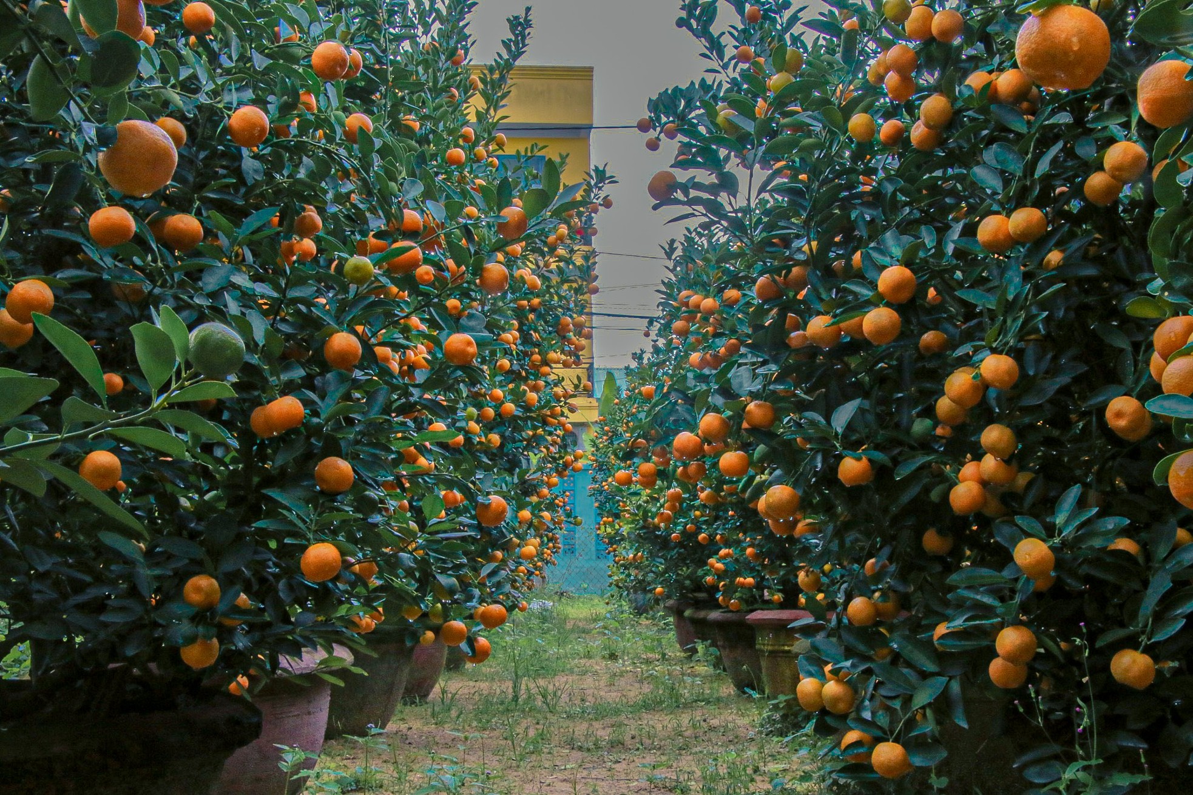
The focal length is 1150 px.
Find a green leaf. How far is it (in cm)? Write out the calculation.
Position in the image: (93, 496)
Edge pixels: (42, 461), (148, 534)
Apparent size = √((148 − 42)² + (534 − 461)²) = 129 px
Actual size ≈ 6.1 cm
Depth = focal length × actual size / apparent size = 1150 × 6.1 / 129 = 54.4 cm
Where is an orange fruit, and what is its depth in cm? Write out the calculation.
Position in the image: (138, 159)
Edge pixels: (108, 180), (168, 138)
Apparent size = √((168 − 108)² + (180 − 138)²) = 73 px
Actual size ≈ 3.8 cm
Depth = focal length × actual size / apparent size = 1150 × 3.8 / 73 = 59.9 cm
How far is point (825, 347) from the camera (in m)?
0.878
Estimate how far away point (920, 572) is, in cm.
86.6
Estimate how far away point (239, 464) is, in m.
0.843
